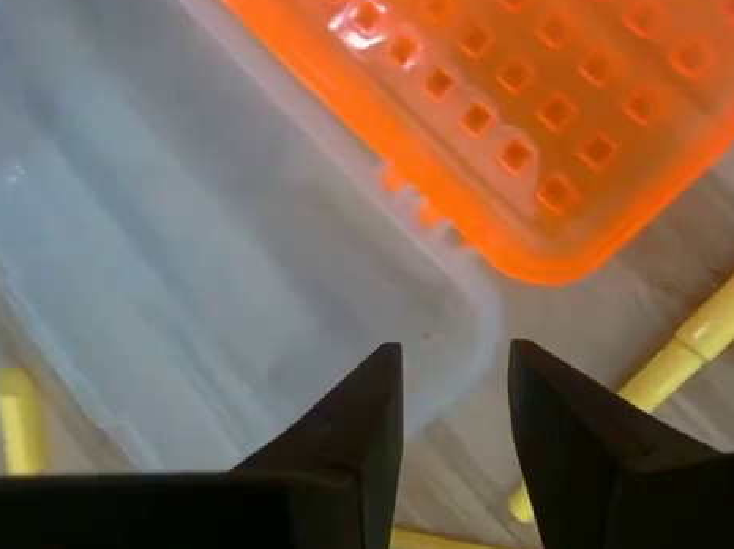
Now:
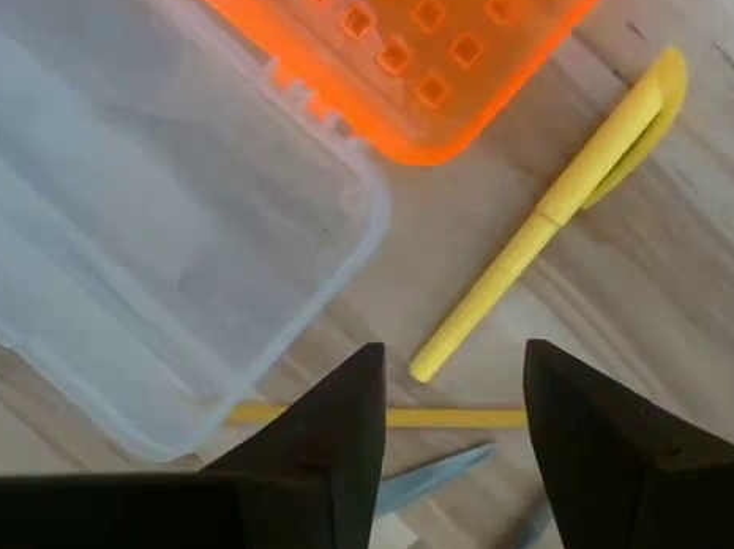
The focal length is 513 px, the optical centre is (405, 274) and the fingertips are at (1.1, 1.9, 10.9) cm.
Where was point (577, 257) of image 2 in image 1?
[725, 395]
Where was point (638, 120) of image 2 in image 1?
out of view
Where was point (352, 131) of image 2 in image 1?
[463, 242]
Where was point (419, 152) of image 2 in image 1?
[540, 263]
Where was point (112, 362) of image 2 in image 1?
[199, 452]
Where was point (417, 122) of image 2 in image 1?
[537, 227]
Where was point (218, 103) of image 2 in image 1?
[326, 200]
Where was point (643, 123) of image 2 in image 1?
out of view
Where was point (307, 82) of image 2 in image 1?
[417, 188]
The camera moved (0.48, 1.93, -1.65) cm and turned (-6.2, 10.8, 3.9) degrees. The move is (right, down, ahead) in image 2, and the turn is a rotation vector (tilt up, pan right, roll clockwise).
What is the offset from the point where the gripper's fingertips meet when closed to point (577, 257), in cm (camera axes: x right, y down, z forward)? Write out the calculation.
In image 1: (725, 395)
Lens distortion: small
Corrected for the turn = (725, 395) rotated by (6.2, -10.8, -3.9) degrees = (604, 313)
Parallax in y = 313 - 257 = 56 px
Pixels from centre = 313 - 274 = 39 px
Depth = (focal length * move down - pixels from centre * move ahead) / parallax = (513 * 1.93 - 39 * (-1.65)) / 56 = (990.09 - (-64.35)) / 56 = 1054.44 / 56 = 18.8 cm
Right of the camera = (x - centre x) * depth / focal length = (577 - 405) * 18.8 / 513 = 6.3 cm
Down from the camera = (y - centre y) * depth / focal length = (257 - 274) * 18.8 / 513 = -0.6 cm
Offset = (right, down, depth) - fingertips = (6.3, -0.6, 18.8) - (1.1, 1.9, 10.9) = (5.2, -2.5, 7.9) cm
If I closed now, would that point be between the fingertips? no
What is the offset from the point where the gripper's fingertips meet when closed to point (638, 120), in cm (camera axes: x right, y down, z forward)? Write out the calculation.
In image 1: out of view, so can't triangulate
Depth by eye ~ 16.2 cm
Right of the camera = (x - centre x) * depth / focal length = (638 - 405) * 16.2 / 513 = 7.4 cm
Down from the camera = (y - centre y) * depth / focal length = (120 - 274) * 16.2 / 513 = -4.9 cm
Offset = (right, down, depth) - fingertips = (7.4, -4.9, 16.2) - (1.1, 1.9, 10.9) = (6.3, -6.8, 5.3) cm
If I closed now, would that point be between the fingertips? no
